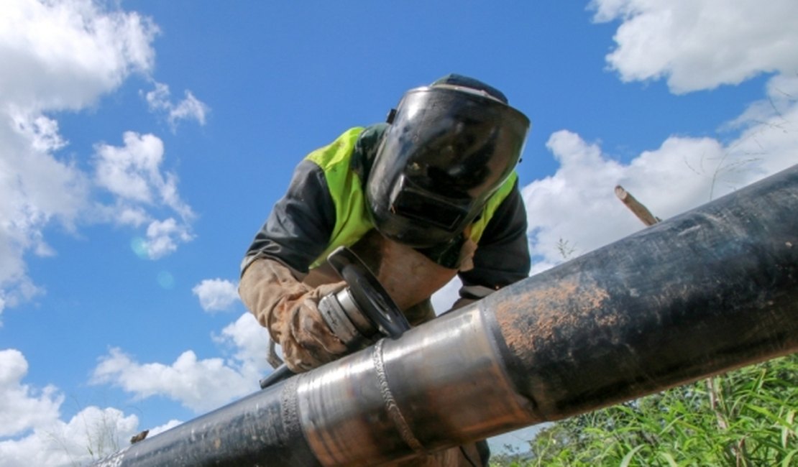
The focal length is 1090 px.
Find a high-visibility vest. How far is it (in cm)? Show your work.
Pixel: (355, 194)
Edge pixels: (328, 187), (492, 213)
Apparent span = √((492 - 328)² + (213 - 187)²) = 166 px
True span ≈ 35.8 cm
Depth = focal length · true span / apparent span = 1090 · 35.8 / 166 = 235.1 cm
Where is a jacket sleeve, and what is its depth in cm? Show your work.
Pixel: (500, 250)
Edge pixels: (479, 298), (517, 182)
Apparent span = √((517 - 479)² + (298 - 182)²) = 122 px
True span ≈ 29.4 cm
Depth = focal length · true span / apparent span = 1090 · 29.4 / 122 = 262.7 cm
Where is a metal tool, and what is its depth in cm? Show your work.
Pixel: (354, 310)
Edge pixels: (263, 388), (378, 281)
Apparent span = √((378 - 263)² + (388 - 281)²) = 157 px
True span ≈ 26.3 cm
Depth = focal length · true span / apparent span = 1090 · 26.3 / 157 = 182.6 cm
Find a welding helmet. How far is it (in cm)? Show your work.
Pixel: (442, 159)
Edge pixels: (386, 236), (494, 89)
Apparent span = √((494 - 386)² + (236 - 89)²) = 182 px
True span ≈ 34.8 cm
Depth = focal length · true span / apparent span = 1090 · 34.8 / 182 = 208.4 cm
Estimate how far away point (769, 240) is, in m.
1.348
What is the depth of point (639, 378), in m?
1.423
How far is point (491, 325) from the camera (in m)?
1.481
